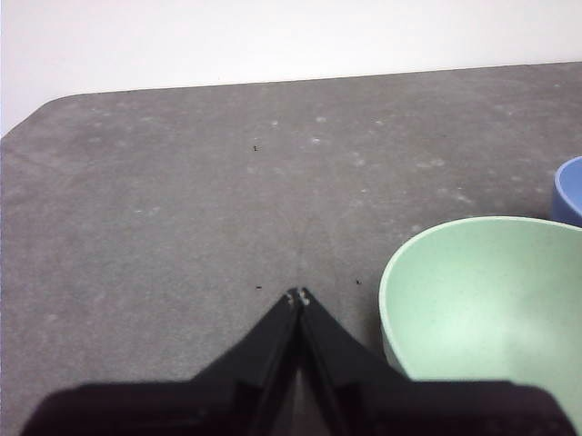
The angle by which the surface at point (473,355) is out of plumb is 77 deg.
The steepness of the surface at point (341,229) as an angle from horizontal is 0 deg.
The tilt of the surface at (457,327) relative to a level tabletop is 44 deg.
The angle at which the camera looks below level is 34 deg.
